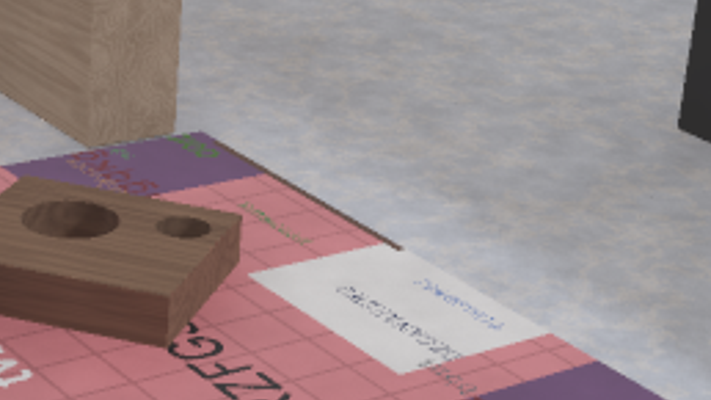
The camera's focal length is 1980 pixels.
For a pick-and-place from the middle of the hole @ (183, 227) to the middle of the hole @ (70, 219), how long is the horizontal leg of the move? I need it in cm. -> 5.7
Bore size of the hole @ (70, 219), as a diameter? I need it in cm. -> 5.0
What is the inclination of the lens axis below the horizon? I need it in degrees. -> 22
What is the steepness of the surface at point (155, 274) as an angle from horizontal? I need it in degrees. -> 0
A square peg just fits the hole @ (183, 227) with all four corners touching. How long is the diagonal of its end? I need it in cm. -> 2.8
